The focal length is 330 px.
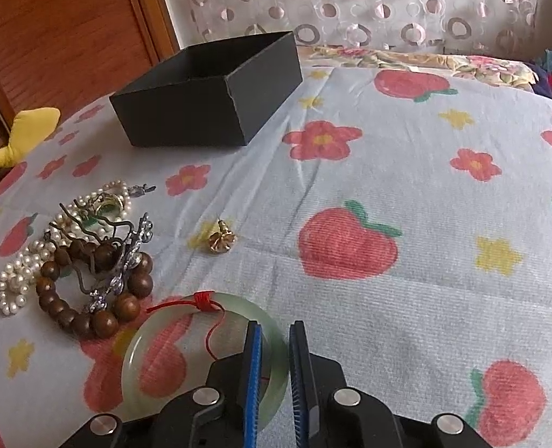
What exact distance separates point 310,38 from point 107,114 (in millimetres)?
1832

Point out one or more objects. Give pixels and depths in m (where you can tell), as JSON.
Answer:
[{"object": "brown bead bracelet", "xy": [104, 324]}, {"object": "pearl necklace", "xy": [19, 272]}, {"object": "open black box", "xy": [214, 96], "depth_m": 0.213}, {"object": "pale green jade bangle", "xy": [148, 356]}, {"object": "wooden headboard", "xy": [8, 11]}, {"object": "silver hairpin", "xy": [133, 258], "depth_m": 0.158}]

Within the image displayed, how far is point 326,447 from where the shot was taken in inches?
2.47

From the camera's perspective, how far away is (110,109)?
40.4cm

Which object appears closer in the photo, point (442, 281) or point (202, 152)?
point (442, 281)

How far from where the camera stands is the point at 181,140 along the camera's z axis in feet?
0.842

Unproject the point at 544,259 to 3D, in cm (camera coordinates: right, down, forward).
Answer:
(13.5, 1.5, 12.6)

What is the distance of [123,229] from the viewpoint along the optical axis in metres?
0.201

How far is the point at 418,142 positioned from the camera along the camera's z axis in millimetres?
211

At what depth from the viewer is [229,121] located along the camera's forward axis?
22.4cm

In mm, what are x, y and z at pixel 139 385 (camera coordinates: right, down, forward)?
(-59, 68, 122)

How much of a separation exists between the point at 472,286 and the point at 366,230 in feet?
0.194

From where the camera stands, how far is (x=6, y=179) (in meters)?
0.348

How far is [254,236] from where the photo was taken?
0.172 meters

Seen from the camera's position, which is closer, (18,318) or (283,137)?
(18,318)

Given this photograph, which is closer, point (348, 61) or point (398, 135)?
point (398, 135)

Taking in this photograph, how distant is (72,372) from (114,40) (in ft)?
4.116

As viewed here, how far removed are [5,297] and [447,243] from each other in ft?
0.924
